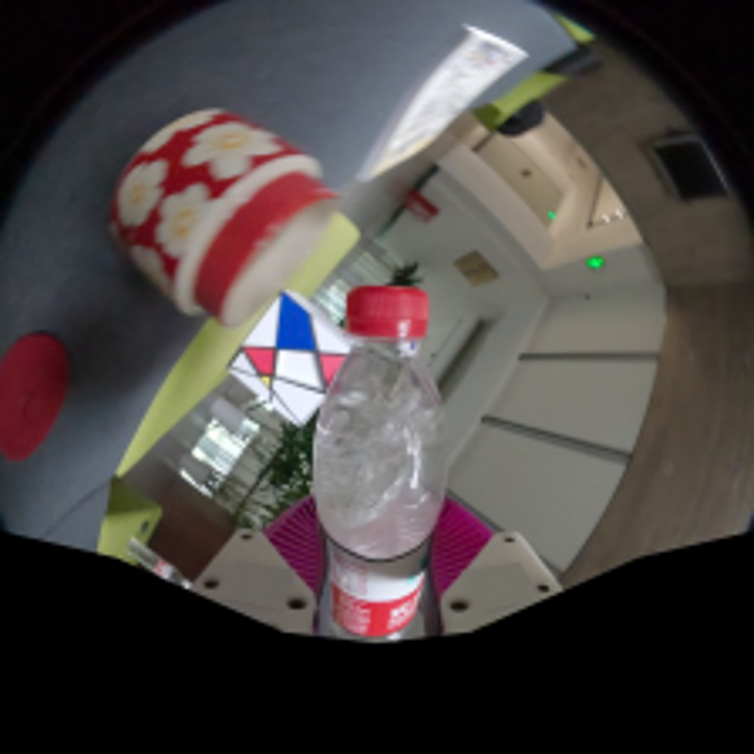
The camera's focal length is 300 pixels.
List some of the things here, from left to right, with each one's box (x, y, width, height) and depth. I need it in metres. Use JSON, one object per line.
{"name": "red floral cup", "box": [111, 111, 226, 216], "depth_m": 0.074}
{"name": "green plant", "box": [236, 414, 80, 114], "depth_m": 3.384}
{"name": "green plant", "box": [387, 263, 37, 23], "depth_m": 6.059}

